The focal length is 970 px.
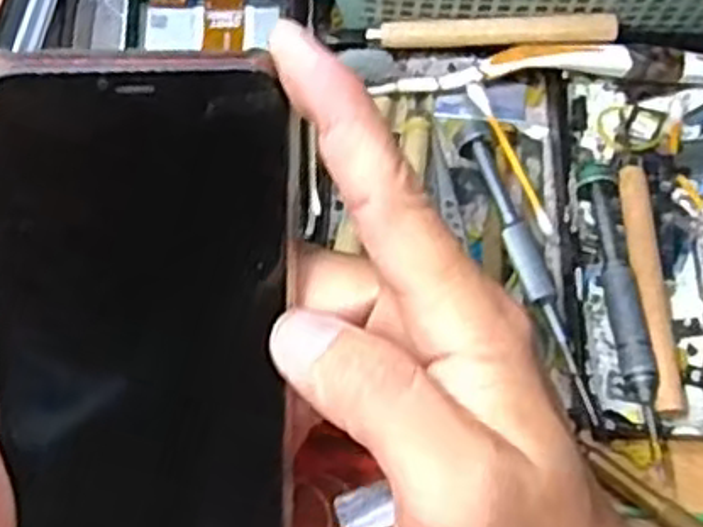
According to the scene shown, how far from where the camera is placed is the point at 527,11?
15.99 inches

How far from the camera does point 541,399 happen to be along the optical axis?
0.237 metres

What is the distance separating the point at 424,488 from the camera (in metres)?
0.220

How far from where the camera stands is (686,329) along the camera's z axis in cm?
37.5

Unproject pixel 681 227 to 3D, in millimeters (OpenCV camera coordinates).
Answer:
(134, -15, 391)

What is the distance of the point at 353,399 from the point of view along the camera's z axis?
22.3cm

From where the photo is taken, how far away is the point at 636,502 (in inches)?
13.38

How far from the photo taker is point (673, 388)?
35.1 cm

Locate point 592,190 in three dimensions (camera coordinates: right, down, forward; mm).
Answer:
(97, -30, 389)

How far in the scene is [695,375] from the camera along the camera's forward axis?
36.4cm

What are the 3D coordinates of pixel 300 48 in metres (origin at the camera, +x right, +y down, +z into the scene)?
(-0.012, -0.050, 0.224)

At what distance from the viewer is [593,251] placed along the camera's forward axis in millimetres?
383
